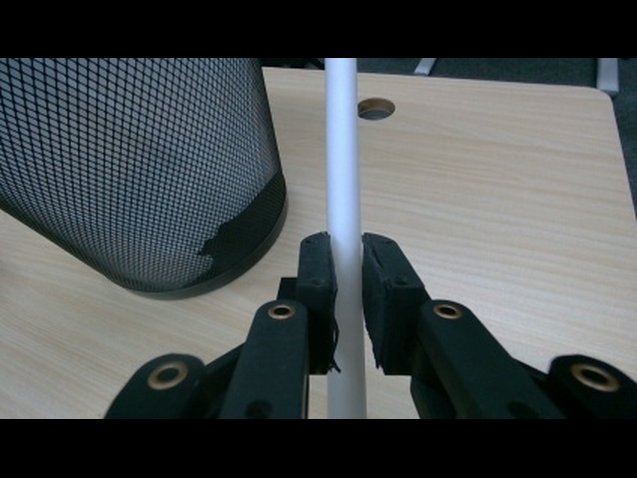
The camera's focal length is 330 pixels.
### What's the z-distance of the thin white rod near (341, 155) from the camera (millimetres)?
Somewhere near 111mm.

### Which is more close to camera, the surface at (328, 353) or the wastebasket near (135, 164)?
Closer: the surface at (328, 353)

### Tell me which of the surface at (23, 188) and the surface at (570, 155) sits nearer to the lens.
The surface at (23, 188) is nearer the lens.

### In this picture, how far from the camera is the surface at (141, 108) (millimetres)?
Depth: 163mm.

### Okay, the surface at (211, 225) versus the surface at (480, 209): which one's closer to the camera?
The surface at (211, 225) is nearer the lens.

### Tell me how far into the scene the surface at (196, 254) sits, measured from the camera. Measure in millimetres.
247mm, roughly.

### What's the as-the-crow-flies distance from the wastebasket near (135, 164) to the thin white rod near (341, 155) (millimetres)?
~128mm

